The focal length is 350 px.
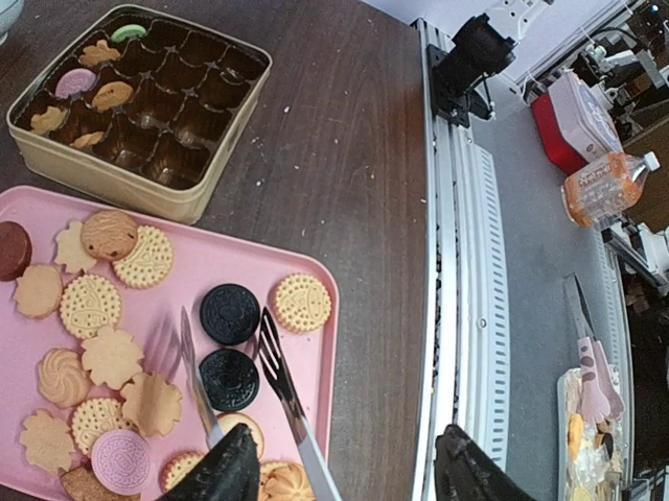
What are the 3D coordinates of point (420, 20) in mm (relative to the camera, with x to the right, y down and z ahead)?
(157, -496, 597)

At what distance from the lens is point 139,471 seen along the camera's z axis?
0.573 ft

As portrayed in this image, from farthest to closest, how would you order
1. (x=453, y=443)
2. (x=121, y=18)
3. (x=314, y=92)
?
1. (x=314, y=92)
2. (x=121, y=18)
3. (x=453, y=443)

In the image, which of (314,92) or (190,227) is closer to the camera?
(190,227)

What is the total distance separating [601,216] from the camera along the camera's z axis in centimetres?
52.1

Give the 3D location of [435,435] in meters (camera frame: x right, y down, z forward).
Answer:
(0.087, 0.166, 0.299)

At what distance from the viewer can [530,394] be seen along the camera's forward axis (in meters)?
0.37

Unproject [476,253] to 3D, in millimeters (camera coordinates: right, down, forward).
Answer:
(158, -10, 402)

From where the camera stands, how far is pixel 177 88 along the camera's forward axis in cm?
26.4

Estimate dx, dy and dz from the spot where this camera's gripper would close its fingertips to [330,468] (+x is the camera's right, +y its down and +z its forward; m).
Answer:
(-0.012, 0.112, 0.156)

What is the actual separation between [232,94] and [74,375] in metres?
0.26

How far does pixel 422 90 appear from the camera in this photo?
485 millimetres

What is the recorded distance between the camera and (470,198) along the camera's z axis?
43.6cm

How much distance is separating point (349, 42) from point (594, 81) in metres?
1.17

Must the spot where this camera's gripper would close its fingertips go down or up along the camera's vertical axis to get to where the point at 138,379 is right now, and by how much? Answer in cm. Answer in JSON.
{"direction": "down", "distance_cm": 2.6}

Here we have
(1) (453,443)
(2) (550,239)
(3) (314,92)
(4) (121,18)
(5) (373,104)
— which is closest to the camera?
(1) (453,443)

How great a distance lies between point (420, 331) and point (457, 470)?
263mm

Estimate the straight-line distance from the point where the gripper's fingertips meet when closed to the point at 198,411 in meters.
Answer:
0.17

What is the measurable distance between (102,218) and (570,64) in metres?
0.88

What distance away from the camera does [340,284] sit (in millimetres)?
310

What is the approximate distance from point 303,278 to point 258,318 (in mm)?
50

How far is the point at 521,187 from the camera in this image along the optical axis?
509mm

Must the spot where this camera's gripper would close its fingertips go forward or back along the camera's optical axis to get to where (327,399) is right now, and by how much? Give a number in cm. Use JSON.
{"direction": "forward", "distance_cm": 16.5}

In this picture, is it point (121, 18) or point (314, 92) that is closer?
point (121, 18)

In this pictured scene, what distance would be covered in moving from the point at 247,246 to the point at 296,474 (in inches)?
6.94

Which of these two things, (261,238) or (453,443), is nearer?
(453,443)

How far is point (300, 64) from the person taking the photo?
389 millimetres
